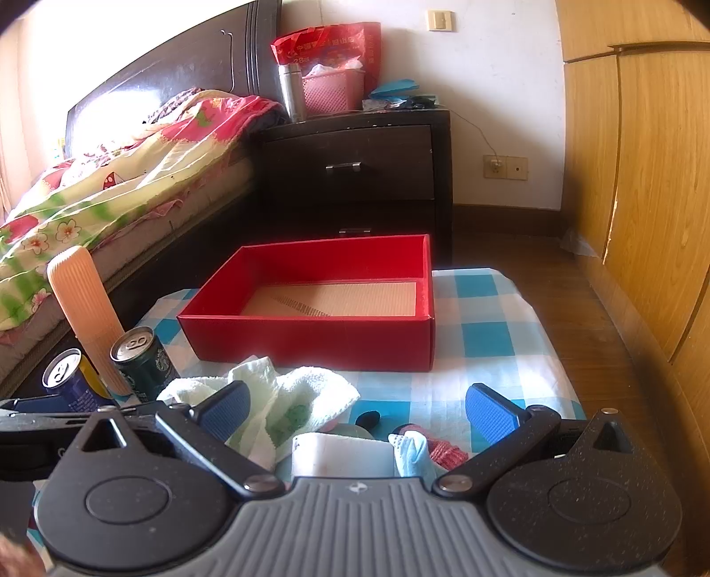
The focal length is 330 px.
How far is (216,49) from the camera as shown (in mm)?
884

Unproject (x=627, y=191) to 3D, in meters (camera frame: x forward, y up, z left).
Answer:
(0.556, 0.280, -0.646)

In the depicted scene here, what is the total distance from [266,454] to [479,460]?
0.503 feet

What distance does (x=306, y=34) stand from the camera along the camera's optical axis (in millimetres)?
825

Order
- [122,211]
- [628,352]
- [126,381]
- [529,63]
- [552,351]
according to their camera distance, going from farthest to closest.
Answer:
[529,63]
[628,352]
[122,211]
[552,351]
[126,381]

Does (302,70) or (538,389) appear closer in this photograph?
(538,389)

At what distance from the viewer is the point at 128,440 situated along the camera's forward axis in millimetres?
61

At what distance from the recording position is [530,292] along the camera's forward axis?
0.856 meters

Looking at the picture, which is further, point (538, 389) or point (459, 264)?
point (459, 264)

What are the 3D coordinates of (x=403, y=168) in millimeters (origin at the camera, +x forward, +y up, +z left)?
(771, 348, -114)

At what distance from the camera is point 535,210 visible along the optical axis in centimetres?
110.1

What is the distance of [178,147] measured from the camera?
71.0 centimetres

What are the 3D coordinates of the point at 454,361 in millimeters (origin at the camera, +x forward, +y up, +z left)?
(334, -55, -102)

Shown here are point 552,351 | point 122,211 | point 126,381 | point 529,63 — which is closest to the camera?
point 126,381

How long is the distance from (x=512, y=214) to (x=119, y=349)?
1.267 meters

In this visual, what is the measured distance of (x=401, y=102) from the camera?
80.0 centimetres

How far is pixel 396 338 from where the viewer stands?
0.307 metres

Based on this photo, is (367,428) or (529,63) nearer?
(367,428)

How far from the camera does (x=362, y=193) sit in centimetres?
83.8

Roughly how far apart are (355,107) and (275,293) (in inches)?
29.23

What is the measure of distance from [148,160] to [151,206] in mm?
301

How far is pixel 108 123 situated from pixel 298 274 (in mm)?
1618

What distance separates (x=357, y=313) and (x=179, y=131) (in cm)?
78.9
